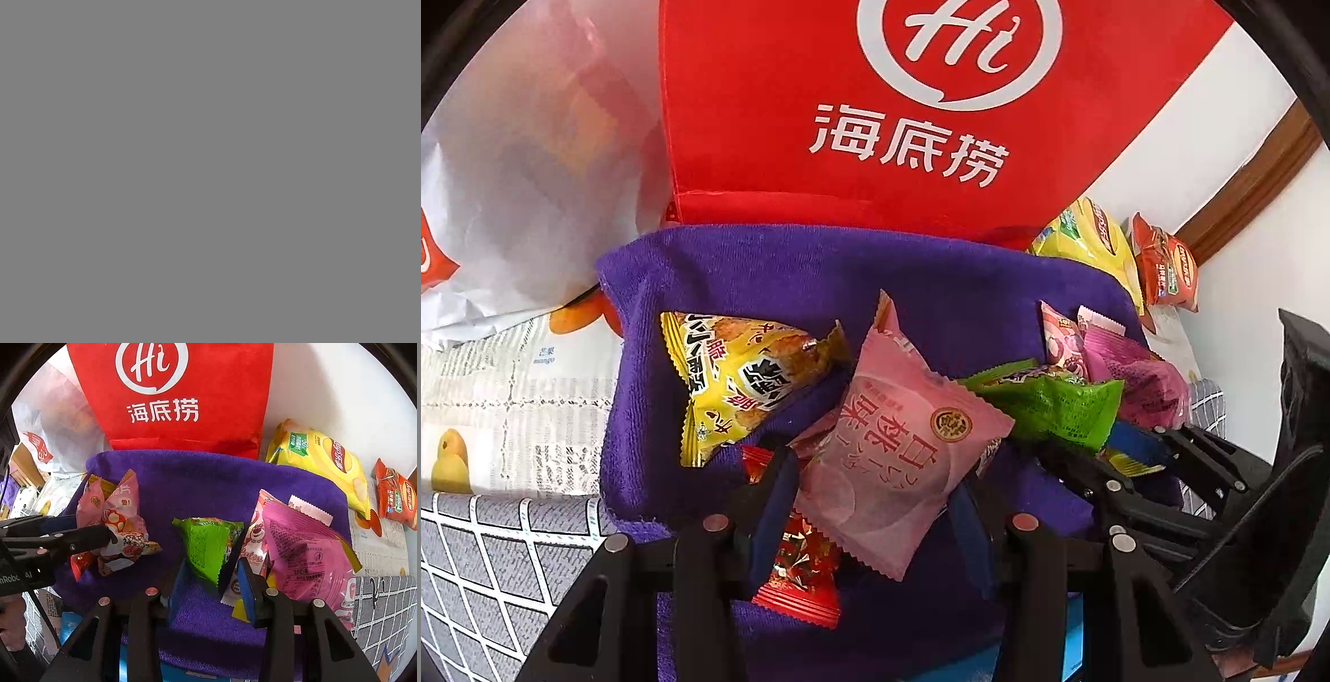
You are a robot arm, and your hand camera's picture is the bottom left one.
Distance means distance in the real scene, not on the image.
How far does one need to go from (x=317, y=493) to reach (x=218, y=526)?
0.437ft

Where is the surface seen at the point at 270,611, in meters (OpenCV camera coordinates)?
(0.028, 0.044, 0.065)

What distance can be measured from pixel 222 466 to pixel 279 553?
0.114 meters

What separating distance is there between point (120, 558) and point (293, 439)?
9.28 inches

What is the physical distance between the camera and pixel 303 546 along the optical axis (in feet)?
0.293

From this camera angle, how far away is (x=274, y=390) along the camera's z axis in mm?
171

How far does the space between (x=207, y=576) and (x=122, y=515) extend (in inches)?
3.41

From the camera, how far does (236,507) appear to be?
17.3 centimetres

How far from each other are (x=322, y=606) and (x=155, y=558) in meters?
0.146

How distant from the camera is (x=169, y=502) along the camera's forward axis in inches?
7.13

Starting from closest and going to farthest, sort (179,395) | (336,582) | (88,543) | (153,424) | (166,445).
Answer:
1. (336,582)
2. (88,543)
3. (179,395)
4. (153,424)
5. (166,445)

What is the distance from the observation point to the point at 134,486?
0.459 feet

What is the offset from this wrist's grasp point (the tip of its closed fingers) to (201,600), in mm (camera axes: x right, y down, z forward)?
(-10, 35, 3)

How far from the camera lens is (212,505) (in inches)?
6.94

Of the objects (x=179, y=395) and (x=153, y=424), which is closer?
(x=179, y=395)

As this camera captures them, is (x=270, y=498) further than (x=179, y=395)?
Yes

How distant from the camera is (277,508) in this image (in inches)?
4.84

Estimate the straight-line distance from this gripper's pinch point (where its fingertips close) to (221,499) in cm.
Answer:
7.9

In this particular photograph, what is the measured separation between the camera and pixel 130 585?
0.138 metres

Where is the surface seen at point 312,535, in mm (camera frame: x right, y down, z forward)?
(68, 11, 94)

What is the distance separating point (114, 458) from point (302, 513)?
0.245m

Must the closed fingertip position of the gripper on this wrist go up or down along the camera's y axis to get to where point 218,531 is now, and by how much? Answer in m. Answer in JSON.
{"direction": "up", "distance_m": 0.030}

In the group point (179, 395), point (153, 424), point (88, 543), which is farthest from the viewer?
point (153, 424)

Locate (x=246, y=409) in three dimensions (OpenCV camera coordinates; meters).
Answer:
(0.032, -0.101, 0.119)

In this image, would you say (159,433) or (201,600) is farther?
(159,433)

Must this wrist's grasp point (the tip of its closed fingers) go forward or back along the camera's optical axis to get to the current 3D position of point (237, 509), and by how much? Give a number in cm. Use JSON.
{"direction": "forward", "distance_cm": 4.3}

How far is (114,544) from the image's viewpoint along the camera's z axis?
0.113 metres
